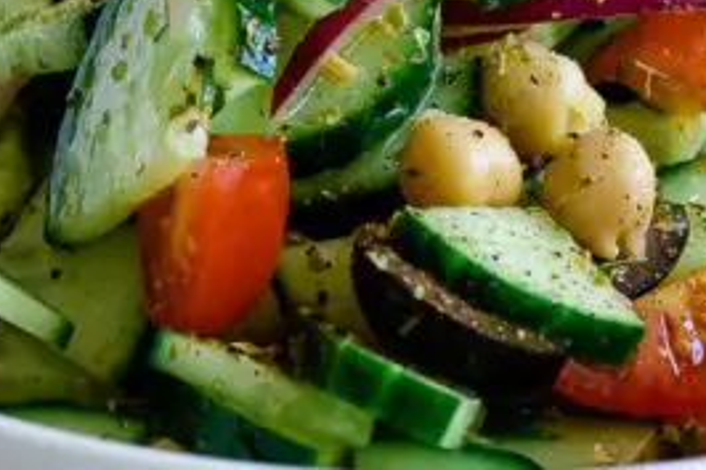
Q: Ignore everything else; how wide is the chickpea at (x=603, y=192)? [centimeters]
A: 1.0 centimeters
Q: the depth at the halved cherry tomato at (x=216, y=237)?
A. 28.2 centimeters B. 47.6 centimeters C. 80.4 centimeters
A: A
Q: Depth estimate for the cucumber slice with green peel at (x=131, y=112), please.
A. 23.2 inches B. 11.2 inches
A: B
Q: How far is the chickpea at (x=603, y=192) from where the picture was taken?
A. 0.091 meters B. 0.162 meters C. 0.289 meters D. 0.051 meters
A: C
